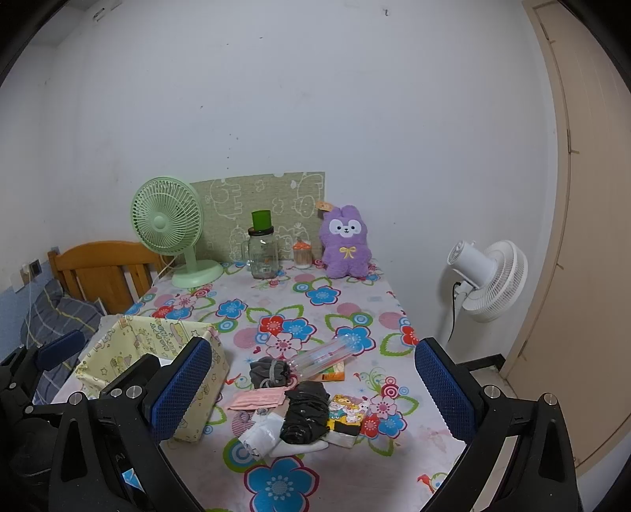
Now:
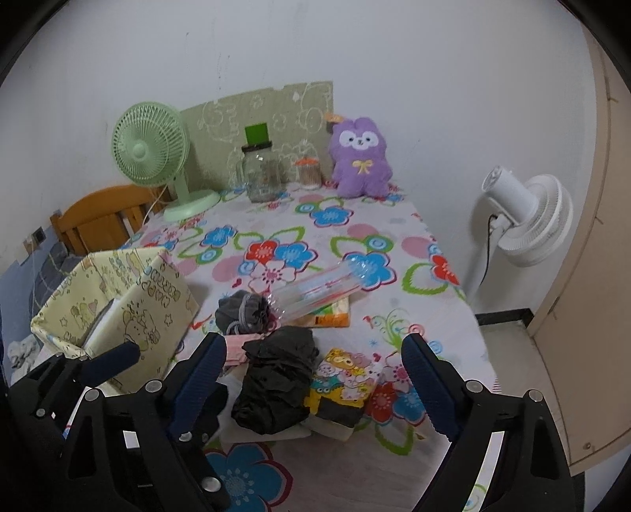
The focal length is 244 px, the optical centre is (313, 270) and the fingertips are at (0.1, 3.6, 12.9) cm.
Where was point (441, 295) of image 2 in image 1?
[408, 355]
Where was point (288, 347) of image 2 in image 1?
[312, 393]
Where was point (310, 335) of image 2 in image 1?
[322, 386]
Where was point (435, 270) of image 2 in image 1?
[404, 338]
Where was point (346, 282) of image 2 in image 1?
[342, 351]
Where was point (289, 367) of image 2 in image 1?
[316, 403]
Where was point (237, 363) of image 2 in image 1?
[276, 405]
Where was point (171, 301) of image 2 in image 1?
[215, 364]
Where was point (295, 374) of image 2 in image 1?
[319, 407]
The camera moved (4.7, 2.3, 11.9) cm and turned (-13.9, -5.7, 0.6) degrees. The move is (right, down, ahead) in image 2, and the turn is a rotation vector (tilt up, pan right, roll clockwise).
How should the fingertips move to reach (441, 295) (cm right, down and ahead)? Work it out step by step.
Same point in image 1: (408, 355)
Lens distortion: too large to triangulate
Depth ≈ 27.0 cm
Right of the camera ≈ 15.8 cm
Down from the camera ≈ 3.1 cm
Offset = (right, down, depth) − fingertips = (15.8, 3.1, 27.0) − (0.1, 3.6, 12.9) = (15.7, -0.5, 14.1) cm
Between the fingers? no
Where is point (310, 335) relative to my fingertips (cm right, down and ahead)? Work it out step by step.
Same point in image 1: (322, 386)
Lens distortion: small
Corrected for the turn = (322, 386) rotated by (13.9, 5.7, -0.6) degrees = (346, 320)
Shift in x = 346 − 310 = 36 px
Pixels from centre = 346 − 313 = 33 px
Depth = (focal length × move right − pixels from centre × move ahead) ÷ shift = (244 × 4.7 − 33 × 11.9) ÷ 36 = (1146.8 − 392.7) ÷ 36 = 754.1 ÷ 36 = 20.9 cm
Right of the camera ≈ -0.3 cm
Down from the camera ≈ 5.8 cm
Offset = (right, down, depth) − fingertips = (-0.3, 5.8, 20.9) − (0.1, 3.6, 12.9) = (-0.4, 2.2, 8.0) cm
Between the fingers? no
